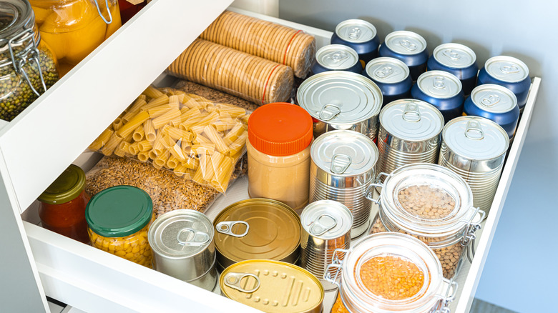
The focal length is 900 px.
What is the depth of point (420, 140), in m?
1.028
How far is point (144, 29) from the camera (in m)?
0.991
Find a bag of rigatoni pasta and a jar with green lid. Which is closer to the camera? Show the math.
Bag of rigatoni pasta: pixel (179, 135), depth ≈ 111.0 cm
Jar with green lid: pixel (121, 222), depth ≈ 98.7 cm
Compare the depths: 98.7 < 111.0
Closer: jar with green lid
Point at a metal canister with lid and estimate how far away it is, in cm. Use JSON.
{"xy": [344, 174], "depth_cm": 100.4}
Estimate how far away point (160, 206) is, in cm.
109.2
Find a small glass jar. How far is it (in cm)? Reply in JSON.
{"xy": [280, 154], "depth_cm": 103.1}
